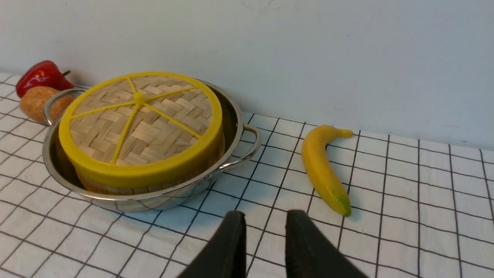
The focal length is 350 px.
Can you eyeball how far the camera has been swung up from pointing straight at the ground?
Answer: 48 deg.
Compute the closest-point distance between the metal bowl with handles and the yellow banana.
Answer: 0.07 metres.
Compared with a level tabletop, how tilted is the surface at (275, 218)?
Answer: 0 deg.
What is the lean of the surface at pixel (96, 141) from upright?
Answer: 73 deg.
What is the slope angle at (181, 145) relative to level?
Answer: 18 deg.
